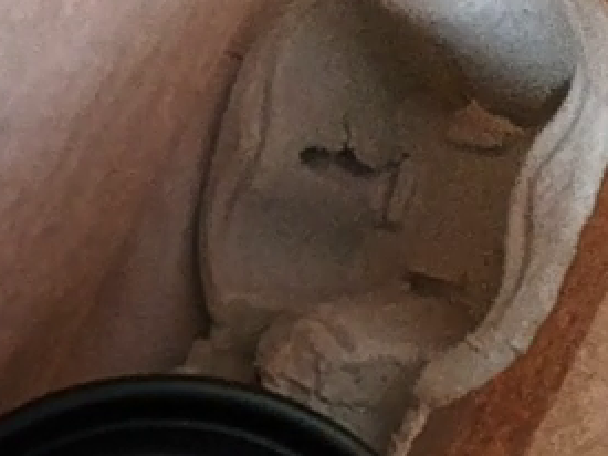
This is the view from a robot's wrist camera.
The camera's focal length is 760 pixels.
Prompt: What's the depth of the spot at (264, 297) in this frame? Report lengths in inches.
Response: Looks like 6.8 inches.

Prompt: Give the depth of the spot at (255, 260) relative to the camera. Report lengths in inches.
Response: 6.8 inches or so.

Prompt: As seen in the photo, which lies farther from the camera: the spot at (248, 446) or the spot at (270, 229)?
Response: I think the spot at (270, 229).

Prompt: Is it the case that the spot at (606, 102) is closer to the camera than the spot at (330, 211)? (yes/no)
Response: Yes.

